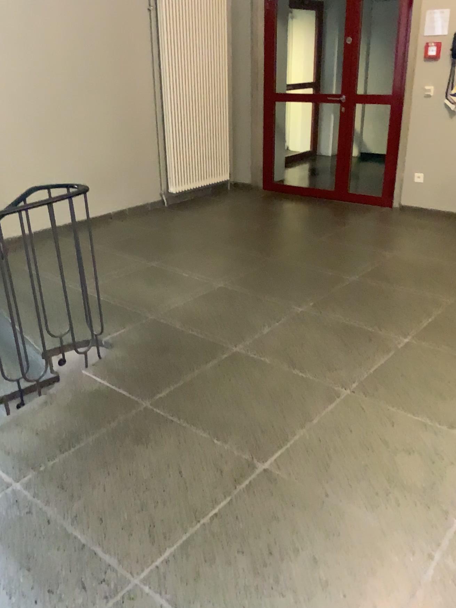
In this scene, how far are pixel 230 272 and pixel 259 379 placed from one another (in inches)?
59.8

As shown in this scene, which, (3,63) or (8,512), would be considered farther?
(3,63)

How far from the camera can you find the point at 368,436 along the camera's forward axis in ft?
7.72

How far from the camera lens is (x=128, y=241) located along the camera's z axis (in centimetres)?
494

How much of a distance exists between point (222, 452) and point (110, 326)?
134 centimetres

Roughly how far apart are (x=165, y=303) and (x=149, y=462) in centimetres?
156

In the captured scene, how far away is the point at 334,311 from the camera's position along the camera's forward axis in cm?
349

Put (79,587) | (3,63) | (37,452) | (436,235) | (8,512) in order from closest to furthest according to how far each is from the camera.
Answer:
1. (79,587)
2. (8,512)
3. (37,452)
4. (3,63)
5. (436,235)

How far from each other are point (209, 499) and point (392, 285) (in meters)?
2.36

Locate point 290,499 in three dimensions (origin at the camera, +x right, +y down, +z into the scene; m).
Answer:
(0.23, 0.71, 2.03)

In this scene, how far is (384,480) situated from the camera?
6.89ft

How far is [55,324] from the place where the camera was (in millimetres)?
3308

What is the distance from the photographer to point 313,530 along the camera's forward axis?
1892mm

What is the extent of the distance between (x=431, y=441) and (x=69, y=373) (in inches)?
68.7

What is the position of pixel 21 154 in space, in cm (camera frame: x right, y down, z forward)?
(-178, -129, 478)

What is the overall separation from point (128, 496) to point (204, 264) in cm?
251

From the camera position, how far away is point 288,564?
1767 millimetres

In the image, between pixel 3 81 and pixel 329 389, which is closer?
pixel 329 389

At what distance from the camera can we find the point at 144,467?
2203mm

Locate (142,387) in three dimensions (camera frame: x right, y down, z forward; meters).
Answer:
(-0.43, 0.41, 2.74)

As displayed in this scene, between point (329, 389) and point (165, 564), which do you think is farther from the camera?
point (329, 389)

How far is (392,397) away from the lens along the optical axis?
2.62 metres

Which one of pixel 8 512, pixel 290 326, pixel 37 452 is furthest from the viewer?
pixel 290 326
